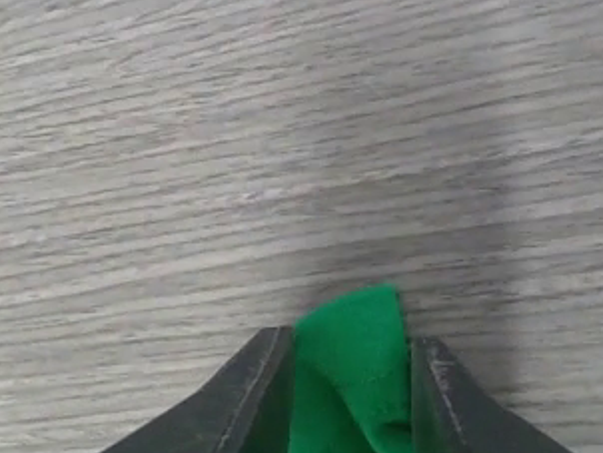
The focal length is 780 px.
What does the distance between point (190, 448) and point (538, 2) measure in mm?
97

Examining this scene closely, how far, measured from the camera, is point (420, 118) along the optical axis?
14.5 cm

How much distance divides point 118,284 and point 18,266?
25mm

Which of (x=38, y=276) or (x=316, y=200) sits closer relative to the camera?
(x=316, y=200)

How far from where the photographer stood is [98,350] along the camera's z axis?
172 mm

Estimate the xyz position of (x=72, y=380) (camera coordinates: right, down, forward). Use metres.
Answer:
(-0.050, 0.034, 0.175)

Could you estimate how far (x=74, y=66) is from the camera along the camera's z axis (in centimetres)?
16.6

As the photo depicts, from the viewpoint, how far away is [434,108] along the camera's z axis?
0.472 ft

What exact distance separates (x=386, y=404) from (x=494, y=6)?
76mm

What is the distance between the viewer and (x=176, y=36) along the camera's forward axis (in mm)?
158

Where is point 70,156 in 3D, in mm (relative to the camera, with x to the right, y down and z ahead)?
(-48, -14, 169)

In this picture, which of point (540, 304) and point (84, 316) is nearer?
point (540, 304)

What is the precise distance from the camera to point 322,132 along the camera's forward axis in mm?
151

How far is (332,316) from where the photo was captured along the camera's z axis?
15.2 centimetres

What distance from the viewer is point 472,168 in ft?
0.47

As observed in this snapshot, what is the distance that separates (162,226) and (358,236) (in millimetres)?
41

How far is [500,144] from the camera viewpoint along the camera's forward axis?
0.461ft

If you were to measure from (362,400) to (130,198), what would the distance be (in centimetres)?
6.3

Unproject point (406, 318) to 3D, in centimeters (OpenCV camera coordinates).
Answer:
(2.0, 1.8, 15.0)

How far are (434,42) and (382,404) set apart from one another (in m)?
0.07

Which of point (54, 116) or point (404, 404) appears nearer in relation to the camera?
point (404, 404)
